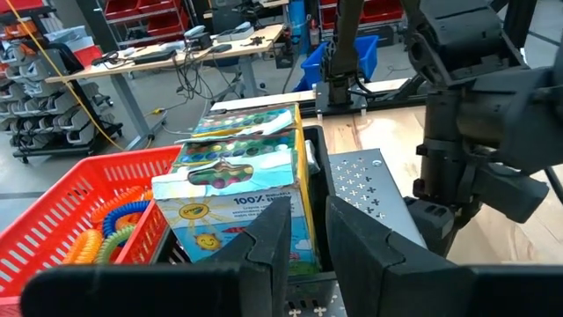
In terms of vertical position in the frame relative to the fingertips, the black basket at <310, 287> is further down.
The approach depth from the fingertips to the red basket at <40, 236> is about 0.093 m.
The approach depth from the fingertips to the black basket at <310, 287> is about 0.018 m.
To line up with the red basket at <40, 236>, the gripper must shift left.
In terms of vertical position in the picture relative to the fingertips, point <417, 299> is further down.
